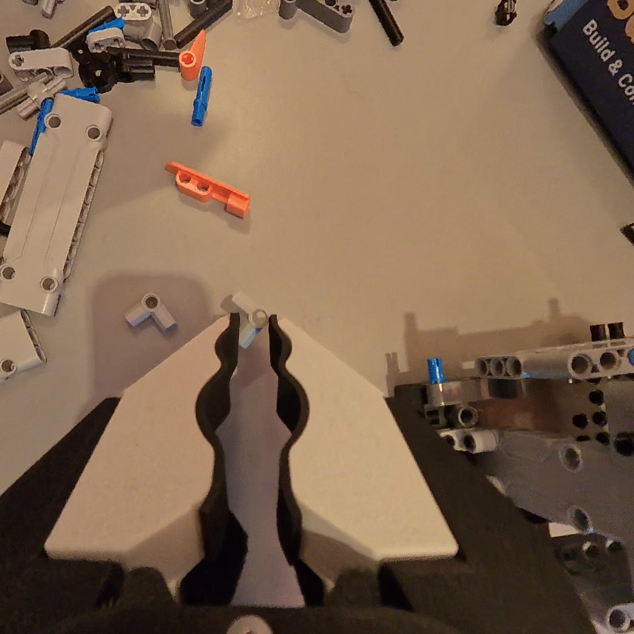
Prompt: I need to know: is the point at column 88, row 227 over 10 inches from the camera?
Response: no

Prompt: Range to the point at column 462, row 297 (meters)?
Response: about 0.197 meters

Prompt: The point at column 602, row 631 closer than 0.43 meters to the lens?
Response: yes

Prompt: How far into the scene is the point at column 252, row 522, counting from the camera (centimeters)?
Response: about 16.1 centimeters

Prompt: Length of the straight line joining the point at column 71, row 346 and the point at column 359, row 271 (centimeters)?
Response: about 12.7 centimeters

